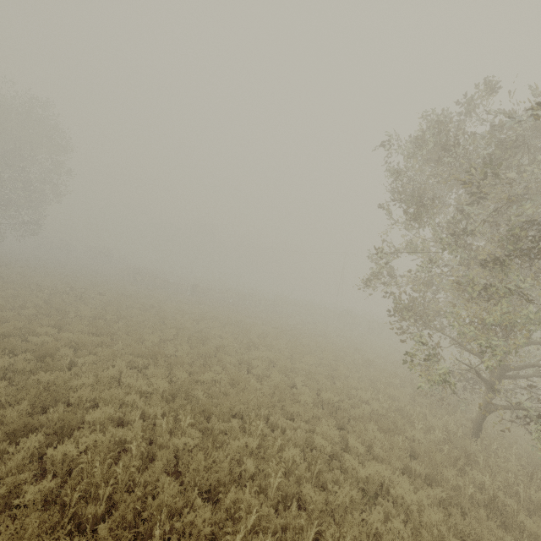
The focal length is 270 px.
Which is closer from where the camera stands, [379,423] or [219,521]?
[219,521]

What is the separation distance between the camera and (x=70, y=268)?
107 feet

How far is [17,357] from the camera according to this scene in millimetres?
8453

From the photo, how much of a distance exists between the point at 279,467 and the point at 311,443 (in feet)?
8.20

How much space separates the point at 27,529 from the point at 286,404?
21.5 feet

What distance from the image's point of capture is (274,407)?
9305 millimetres

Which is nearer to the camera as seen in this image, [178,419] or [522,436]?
[178,419]

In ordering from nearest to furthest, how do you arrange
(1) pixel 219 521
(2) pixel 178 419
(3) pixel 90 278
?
1. (1) pixel 219 521
2. (2) pixel 178 419
3. (3) pixel 90 278

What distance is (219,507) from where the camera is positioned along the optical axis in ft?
15.7

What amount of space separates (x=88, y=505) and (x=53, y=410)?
3661 millimetres

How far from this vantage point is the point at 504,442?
8.73 metres

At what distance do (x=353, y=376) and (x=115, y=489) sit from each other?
11.7m

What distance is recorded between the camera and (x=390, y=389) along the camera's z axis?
11773mm

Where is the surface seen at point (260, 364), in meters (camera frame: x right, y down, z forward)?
(-0.43, 4.12, 11.83)

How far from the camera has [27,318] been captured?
12.2m

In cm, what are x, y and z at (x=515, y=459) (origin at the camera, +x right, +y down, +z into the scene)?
(717, 554, 793)

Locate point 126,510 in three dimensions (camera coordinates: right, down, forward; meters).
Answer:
(-2.13, 3.56, 4.00)

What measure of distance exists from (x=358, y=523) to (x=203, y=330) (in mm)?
13306

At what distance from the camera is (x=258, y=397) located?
9.25 m

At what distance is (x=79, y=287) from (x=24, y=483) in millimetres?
21021

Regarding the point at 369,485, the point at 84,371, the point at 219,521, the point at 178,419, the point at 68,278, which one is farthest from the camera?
the point at 68,278

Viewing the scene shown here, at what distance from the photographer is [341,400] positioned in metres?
10.6

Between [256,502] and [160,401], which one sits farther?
[160,401]
